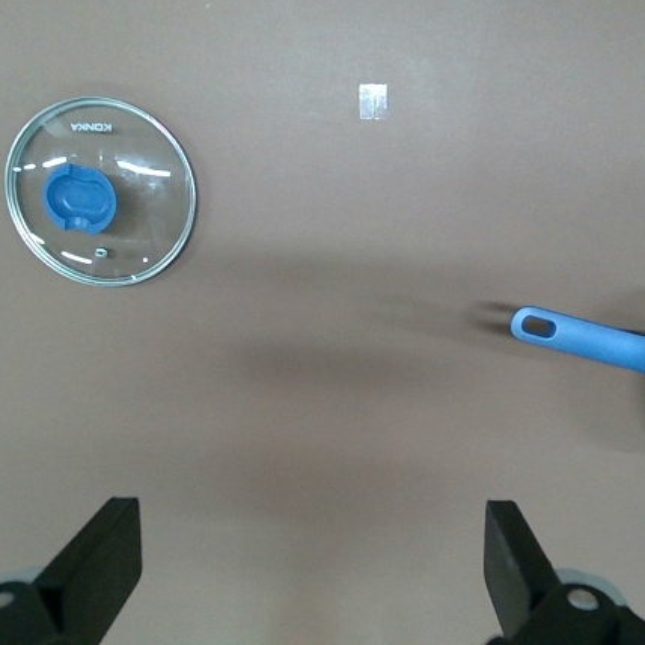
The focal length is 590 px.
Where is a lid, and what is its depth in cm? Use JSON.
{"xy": [101, 196], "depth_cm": 48.8}
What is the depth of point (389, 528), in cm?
61.1
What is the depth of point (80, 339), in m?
0.56
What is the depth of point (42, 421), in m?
0.58
